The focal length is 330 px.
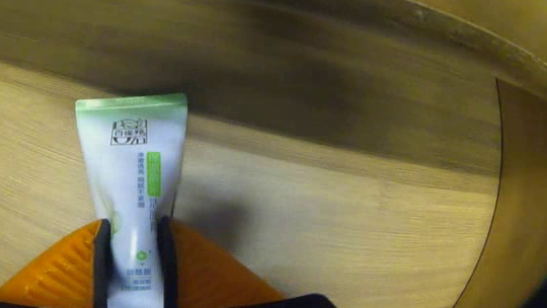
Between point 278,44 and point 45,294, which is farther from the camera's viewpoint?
point 278,44

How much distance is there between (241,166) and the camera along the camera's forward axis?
173mm

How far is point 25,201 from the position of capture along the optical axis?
137mm

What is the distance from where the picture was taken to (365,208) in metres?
0.186

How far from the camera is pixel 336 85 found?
0.658 feet

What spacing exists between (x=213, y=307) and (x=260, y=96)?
135mm

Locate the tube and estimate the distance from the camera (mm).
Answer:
[131,191], 137 mm

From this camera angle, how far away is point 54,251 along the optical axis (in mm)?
95

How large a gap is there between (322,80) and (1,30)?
0.219m

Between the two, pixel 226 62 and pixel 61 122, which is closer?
pixel 61 122

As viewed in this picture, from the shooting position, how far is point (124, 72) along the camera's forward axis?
0.553 feet

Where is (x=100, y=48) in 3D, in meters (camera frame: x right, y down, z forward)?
(-0.101, -0.072, 0.168)

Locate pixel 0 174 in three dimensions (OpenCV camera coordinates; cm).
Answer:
(-14.3, 2.1, 13.5)

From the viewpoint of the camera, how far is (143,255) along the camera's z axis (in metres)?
0.119

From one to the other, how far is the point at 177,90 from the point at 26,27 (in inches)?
4.68

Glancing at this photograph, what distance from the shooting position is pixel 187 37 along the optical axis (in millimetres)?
184

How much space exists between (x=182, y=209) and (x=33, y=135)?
95 mm

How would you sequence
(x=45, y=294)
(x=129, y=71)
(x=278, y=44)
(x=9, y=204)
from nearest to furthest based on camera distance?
(x=45, y=294) < (x=9, y=204) < (x=129, y=71) < (x=278, y=44)
